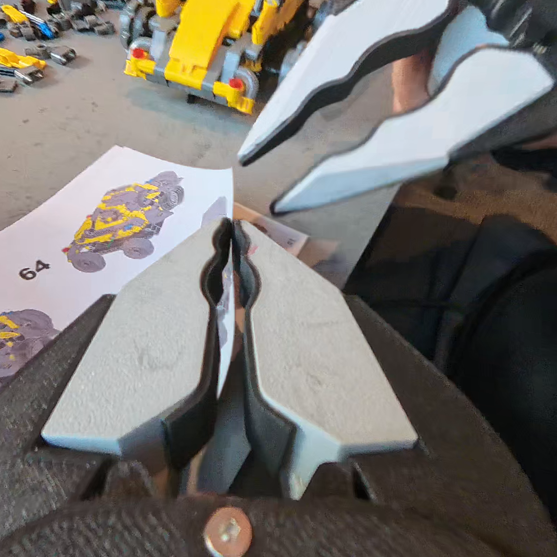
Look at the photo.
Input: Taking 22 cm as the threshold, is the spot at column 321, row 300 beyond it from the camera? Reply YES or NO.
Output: NO
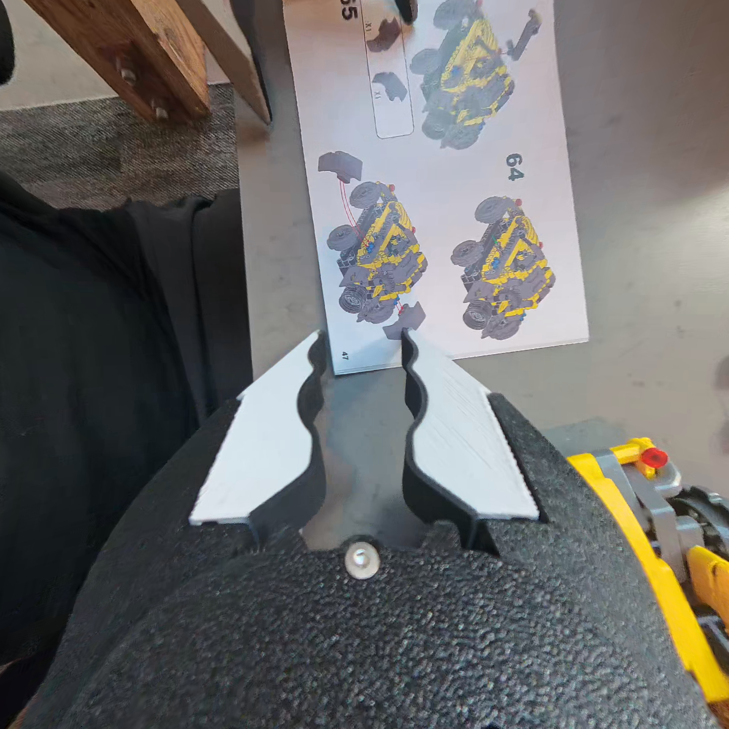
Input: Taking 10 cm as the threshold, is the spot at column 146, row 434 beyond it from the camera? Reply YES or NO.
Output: YES
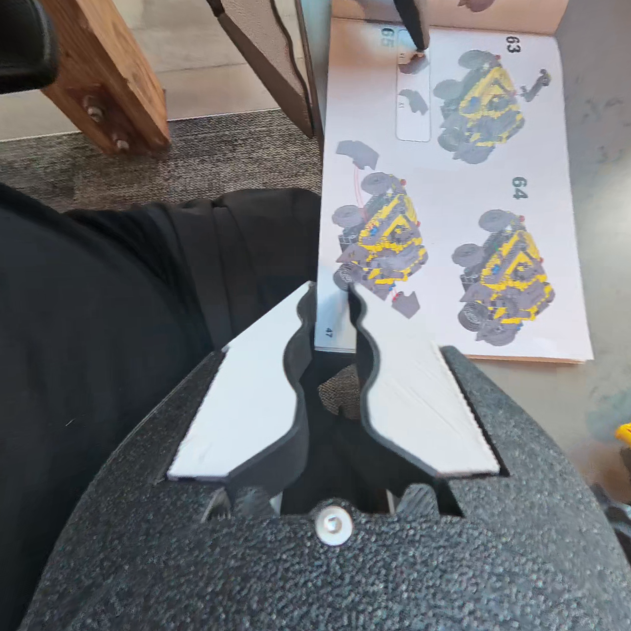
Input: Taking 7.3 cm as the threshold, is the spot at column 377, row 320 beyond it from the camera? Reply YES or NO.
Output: YES
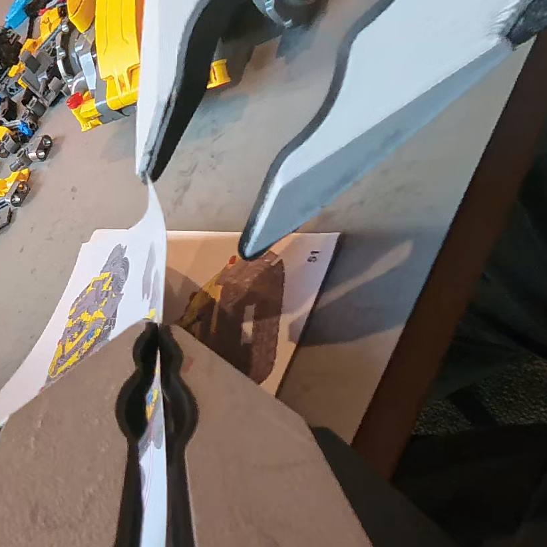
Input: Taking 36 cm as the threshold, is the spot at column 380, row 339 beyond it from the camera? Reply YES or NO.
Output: NO
